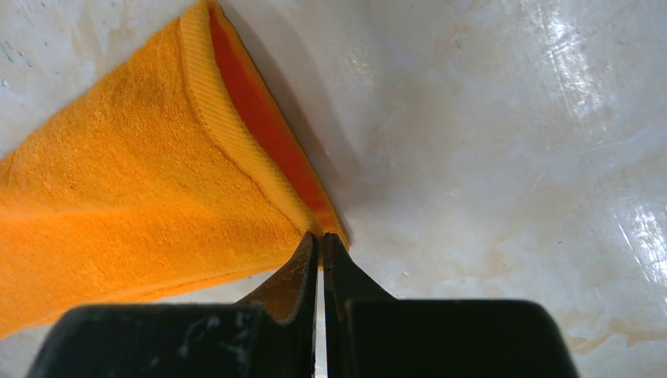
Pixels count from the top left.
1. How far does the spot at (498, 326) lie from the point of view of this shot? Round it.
Approximately 0.03 metres.
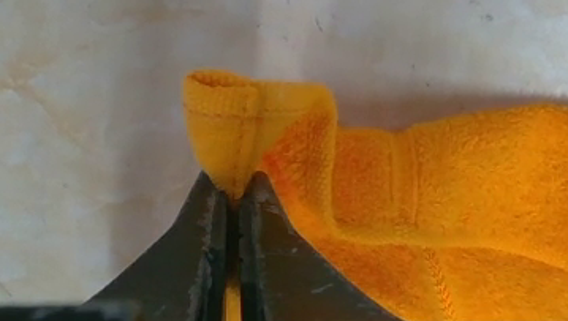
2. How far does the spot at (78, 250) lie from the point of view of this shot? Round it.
Approximately 0.22 metres.
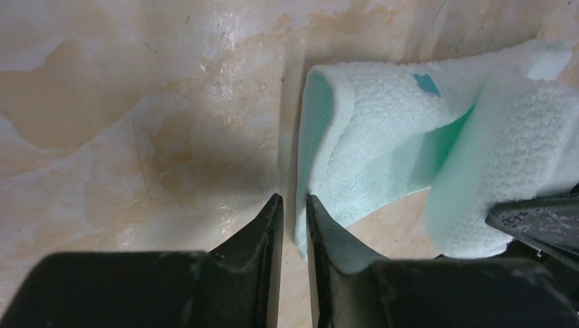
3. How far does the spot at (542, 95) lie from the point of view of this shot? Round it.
Approximately 0.13 metres.
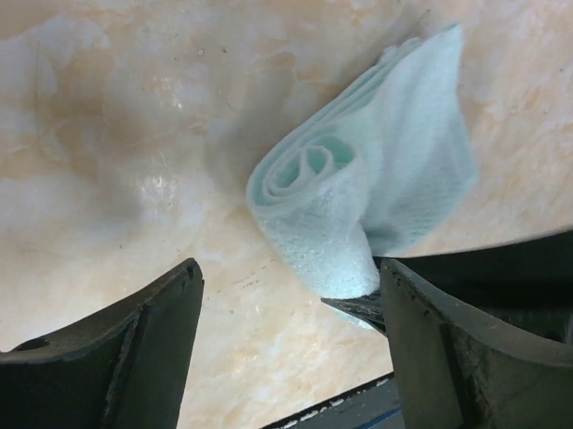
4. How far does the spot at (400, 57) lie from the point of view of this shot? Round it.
Approximately 0.19 metres.
